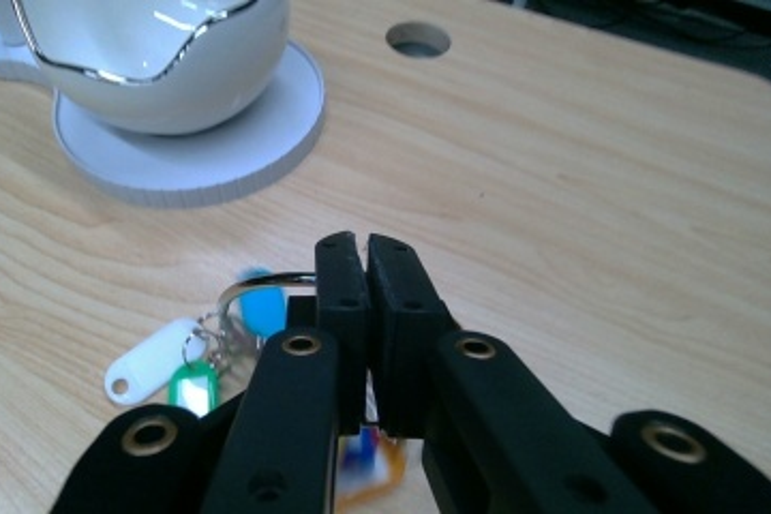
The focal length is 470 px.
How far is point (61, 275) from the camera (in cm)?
23.6
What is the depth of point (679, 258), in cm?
24.7
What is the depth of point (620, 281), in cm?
23.8
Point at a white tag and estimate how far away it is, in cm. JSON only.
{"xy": [138, 373], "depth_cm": 20.6}
